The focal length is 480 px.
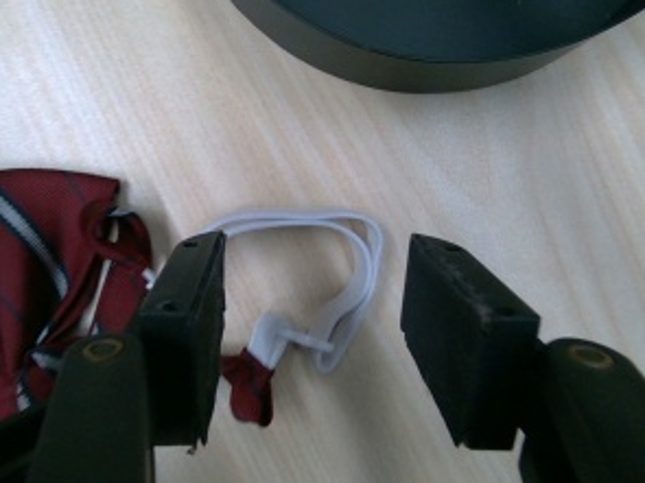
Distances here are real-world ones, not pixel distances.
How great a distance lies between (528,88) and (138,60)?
0.118 metres

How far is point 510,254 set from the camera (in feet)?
0.498

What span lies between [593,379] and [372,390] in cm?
9.2

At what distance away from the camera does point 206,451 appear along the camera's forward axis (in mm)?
147

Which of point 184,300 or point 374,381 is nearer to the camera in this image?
point 184,300

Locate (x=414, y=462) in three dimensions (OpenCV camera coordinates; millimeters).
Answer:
(28, 69, 153)

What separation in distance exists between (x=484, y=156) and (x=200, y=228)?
8.9cm

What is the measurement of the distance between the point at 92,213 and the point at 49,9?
65mm

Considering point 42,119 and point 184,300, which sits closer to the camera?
point 184,300

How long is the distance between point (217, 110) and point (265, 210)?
34mm

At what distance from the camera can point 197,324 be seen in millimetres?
70

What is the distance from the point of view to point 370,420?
0.151 m

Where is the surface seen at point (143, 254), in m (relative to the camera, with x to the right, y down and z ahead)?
(-0.055, 0.004, 0.139)

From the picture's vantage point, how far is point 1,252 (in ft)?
0.417

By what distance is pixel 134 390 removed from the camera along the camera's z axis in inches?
2.29

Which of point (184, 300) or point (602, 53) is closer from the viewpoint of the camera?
point (184, 300)

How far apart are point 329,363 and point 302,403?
0.015 m

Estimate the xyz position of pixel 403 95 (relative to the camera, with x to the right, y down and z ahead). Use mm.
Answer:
(24, -44, 146)

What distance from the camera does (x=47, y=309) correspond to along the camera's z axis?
13.3 cm

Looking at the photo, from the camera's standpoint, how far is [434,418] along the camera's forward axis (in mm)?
153

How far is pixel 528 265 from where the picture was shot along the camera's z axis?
0.500 feet
